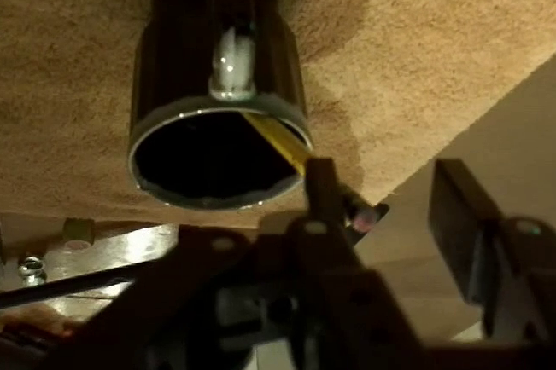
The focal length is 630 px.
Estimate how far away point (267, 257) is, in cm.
12.5
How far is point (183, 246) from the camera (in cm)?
11.9
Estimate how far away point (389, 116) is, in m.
0.372
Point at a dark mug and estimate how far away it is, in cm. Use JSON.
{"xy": [217, 58], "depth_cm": 20.6}
